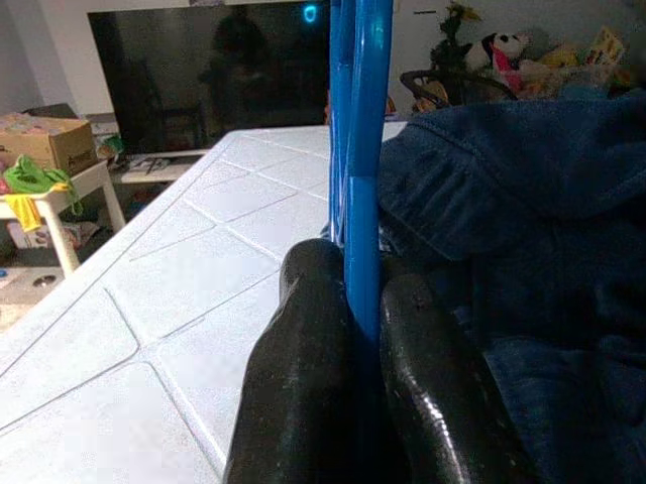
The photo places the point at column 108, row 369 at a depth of 0.229m.
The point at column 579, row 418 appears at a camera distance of 0.148m.
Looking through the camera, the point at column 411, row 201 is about 0.174m away.
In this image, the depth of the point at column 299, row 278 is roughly 0.075m.
